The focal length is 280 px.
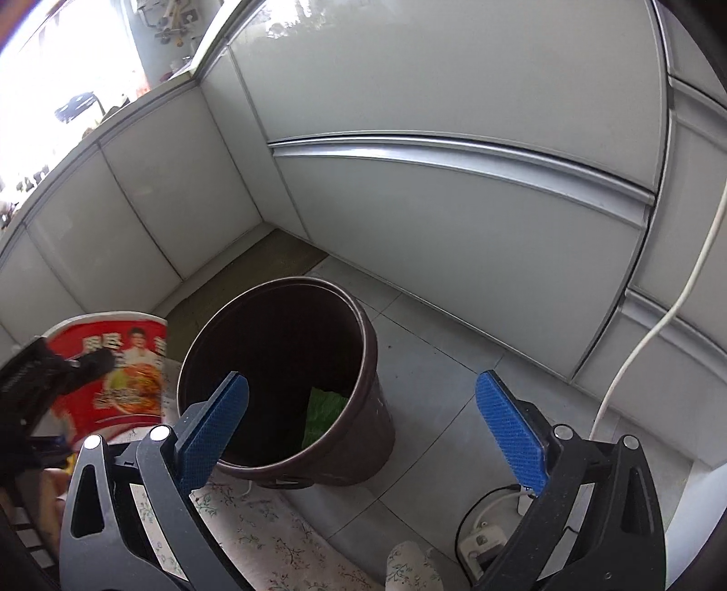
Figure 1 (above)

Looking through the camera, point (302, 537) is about twenty-nine centimetres away.
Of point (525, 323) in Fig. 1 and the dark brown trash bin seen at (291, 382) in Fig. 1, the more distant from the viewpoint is the dark brown trash bin seen at (291, 382) in Fig. 1.
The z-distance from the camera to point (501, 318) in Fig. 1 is thirty-eight centimetres.
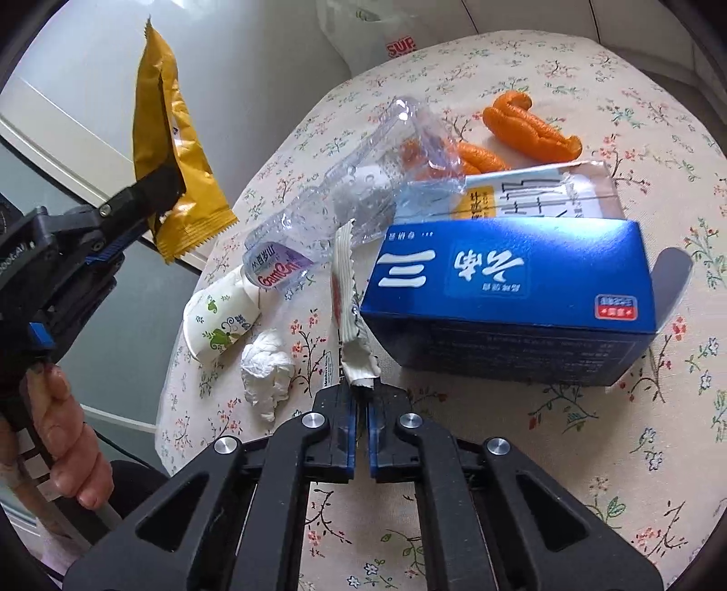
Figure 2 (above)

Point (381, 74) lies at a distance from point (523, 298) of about forty-four centimetres.
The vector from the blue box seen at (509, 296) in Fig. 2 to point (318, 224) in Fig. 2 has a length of ten centimetres.
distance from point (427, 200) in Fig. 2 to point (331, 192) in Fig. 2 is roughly five centimetres
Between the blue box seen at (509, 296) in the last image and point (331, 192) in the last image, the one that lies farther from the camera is point (331, 192) in the last image.
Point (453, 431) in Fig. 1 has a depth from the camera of forty-three centimetres.
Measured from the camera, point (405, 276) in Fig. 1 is fifty-two centimetres away.
